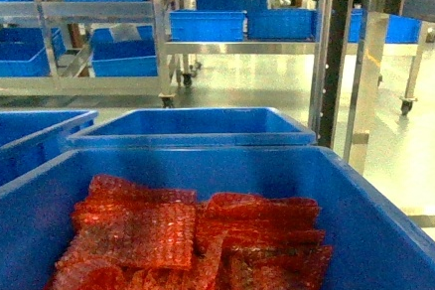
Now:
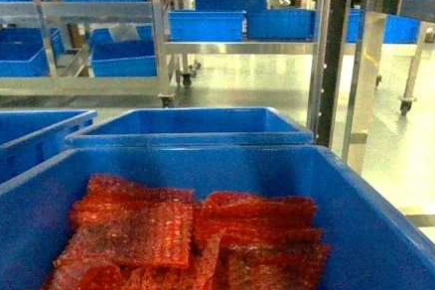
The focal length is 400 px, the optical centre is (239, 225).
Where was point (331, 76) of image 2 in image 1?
[332, 76]
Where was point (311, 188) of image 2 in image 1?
[313, 189]
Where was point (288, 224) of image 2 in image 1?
[290, 226]
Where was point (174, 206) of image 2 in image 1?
[176, 207]
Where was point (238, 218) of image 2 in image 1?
[241, 220]
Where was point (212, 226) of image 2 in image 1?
[214, 228]
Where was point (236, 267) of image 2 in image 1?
[239, 269]
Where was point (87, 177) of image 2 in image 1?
[89, 178]
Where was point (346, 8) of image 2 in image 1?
[348, 8]
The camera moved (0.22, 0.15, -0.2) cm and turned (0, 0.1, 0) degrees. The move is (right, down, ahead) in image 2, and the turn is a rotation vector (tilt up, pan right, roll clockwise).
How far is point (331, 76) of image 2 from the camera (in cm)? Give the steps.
In image 1: (332, 76)
Lens distortion: small
Corrected for the turn = (332, 76) rotated by (0, -0.1, 0) degrees = (331, 76)
Disparity in x = 331 - 331 = 0 px, too small to triangulate
Estimated depth ≈ 77.6 cm
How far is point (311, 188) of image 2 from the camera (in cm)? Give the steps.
In image 1: (313, 189)
Lens distortion: small
Corrected for the turn = (313, 189) rotated by (0, -0.1, 0) degrees = (312, 189)
Disparity in x = 312 - 311 = 1 px, too small to triangulate
Estimated depth ≈ 53.6 cm
